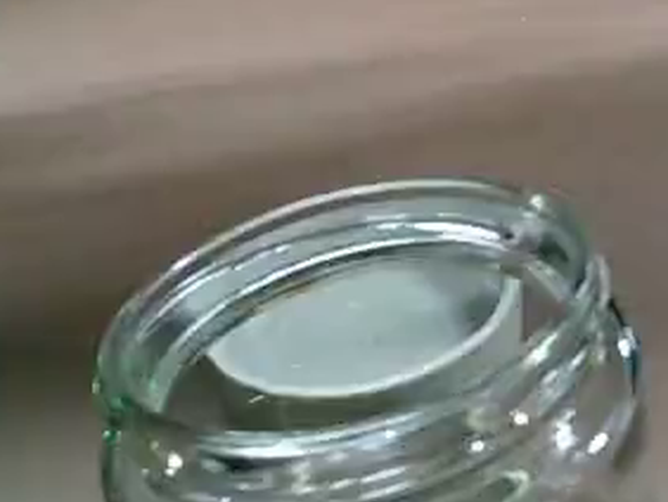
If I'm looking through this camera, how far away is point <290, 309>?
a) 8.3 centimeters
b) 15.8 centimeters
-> b)
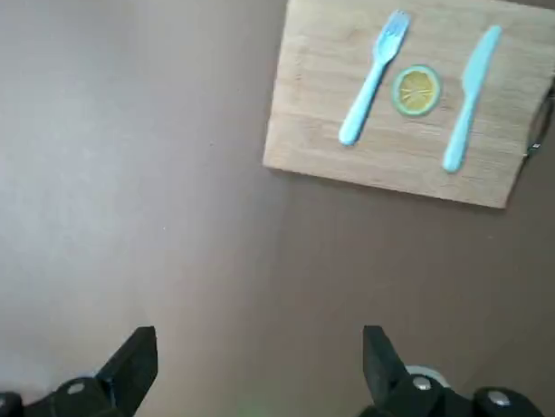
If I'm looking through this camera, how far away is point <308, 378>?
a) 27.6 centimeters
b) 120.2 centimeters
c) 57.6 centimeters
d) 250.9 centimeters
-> c)
